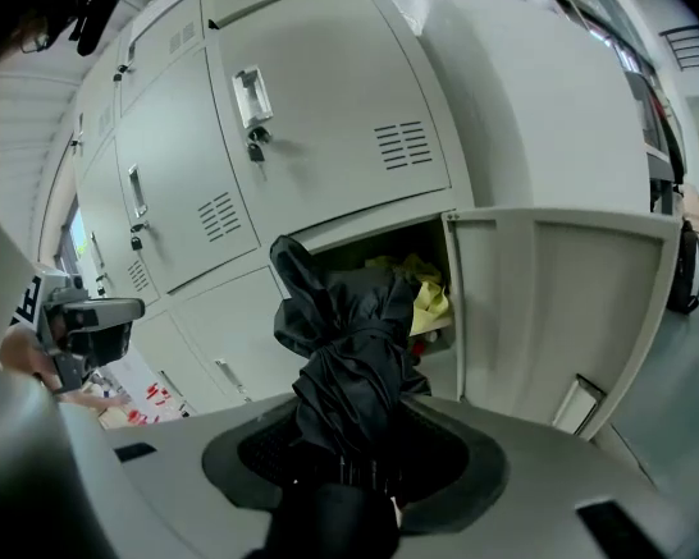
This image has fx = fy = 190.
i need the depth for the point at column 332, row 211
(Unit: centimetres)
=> 25.3 cm.
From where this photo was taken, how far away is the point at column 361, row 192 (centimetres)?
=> 24.6 cm.
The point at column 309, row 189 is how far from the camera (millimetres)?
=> 246 mm.
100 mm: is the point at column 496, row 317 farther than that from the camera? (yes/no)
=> Yes.
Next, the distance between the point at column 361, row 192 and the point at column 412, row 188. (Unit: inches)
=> 2.7 in.
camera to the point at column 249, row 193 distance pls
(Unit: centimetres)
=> 25.5 cm.
